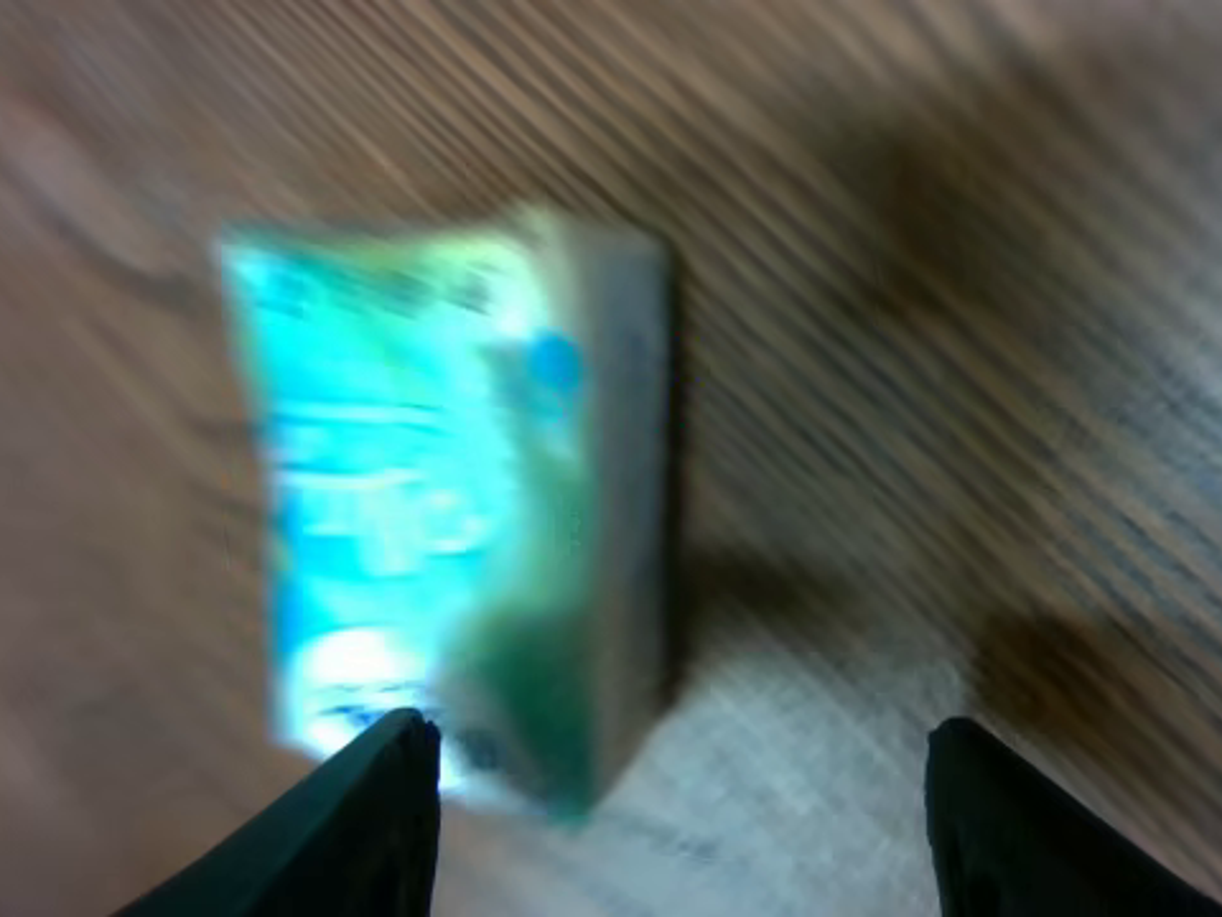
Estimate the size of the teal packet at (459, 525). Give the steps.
Physical size ≈ 7.0 cm
Endpoints: (441, 230), (476, 800)
Size in pixels = √((476 - 441)² + (800 - 230)²) = 571 px
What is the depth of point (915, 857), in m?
0.113
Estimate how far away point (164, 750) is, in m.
0.170
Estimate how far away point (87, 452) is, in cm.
16.5
